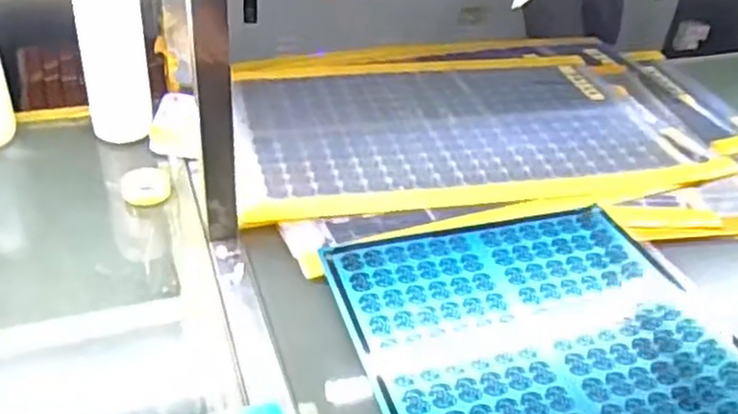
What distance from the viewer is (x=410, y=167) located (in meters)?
0.799

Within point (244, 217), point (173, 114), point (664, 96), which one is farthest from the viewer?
point (664, 96)

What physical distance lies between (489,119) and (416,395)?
1.438 ft

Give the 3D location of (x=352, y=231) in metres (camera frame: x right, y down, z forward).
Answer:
(-0.016, 0.023, 0.711)

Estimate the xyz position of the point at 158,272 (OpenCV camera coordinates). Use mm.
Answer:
(-189, 59, 652)

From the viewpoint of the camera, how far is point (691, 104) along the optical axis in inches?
38.64

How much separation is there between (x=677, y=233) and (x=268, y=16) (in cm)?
127.1

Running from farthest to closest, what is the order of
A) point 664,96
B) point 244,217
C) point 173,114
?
point 664,96 → point 173,114 → point 244,217

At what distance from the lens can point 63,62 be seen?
2.767ft

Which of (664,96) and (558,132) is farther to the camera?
(664,96)

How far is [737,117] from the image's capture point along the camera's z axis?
97.2cm

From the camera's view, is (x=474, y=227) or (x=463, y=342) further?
(x=474, y=227)

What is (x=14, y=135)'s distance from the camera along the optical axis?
31.82 inches

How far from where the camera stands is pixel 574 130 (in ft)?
2.934

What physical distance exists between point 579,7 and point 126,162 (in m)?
1.423

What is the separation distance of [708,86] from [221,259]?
2.443 ft

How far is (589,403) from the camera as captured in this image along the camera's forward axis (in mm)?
570

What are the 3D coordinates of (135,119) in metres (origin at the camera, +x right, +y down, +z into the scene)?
(-0.261, -0.098, 0.812)

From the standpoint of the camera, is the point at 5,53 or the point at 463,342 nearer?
the point at 463,342

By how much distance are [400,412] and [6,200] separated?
543 millimetres

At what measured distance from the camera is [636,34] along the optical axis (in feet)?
7.106

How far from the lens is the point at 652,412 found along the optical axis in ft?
1.865

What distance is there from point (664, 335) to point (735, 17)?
1.742 meters
